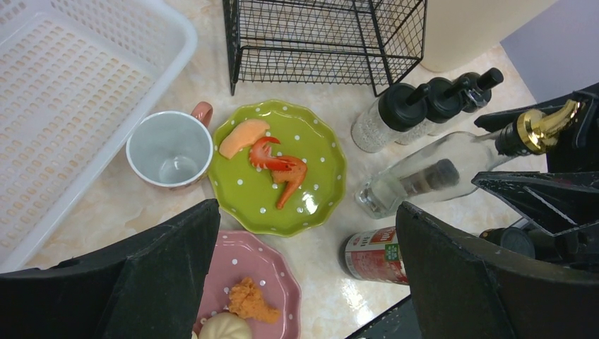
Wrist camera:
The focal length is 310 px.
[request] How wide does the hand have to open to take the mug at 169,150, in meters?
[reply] 0.082
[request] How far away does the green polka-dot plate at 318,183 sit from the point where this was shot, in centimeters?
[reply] 44.3
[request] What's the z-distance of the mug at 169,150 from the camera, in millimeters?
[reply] 380
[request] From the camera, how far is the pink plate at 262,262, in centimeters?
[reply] 38.8
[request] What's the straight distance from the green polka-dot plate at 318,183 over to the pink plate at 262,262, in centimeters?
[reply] 13.4
